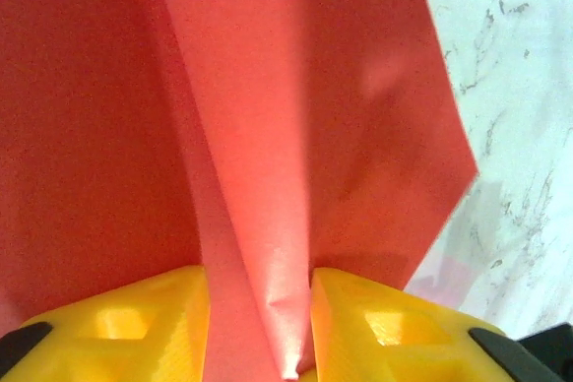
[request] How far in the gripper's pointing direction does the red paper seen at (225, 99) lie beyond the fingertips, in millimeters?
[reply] around 6 mm
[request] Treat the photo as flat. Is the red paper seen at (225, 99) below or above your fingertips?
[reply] above
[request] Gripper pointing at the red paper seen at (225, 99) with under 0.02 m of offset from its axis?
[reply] no
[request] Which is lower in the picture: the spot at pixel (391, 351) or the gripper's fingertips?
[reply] the spot at pixel (391, 351)
